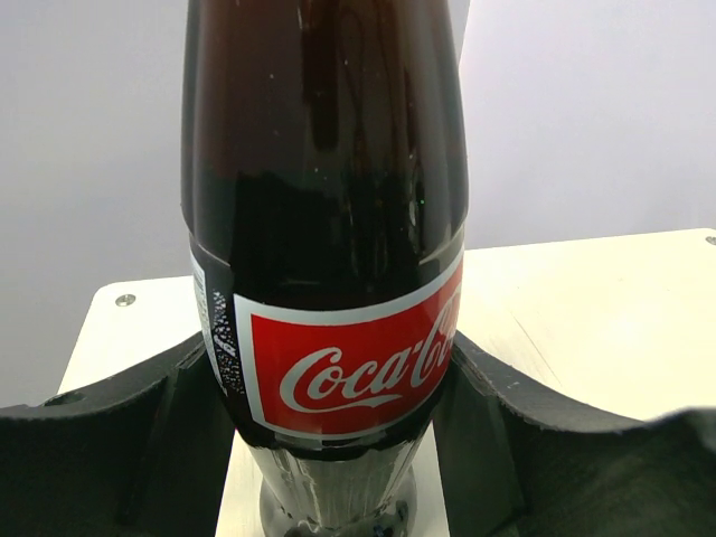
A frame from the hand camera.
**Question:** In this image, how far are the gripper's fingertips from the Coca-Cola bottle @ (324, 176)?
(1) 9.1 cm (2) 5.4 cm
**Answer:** (1)

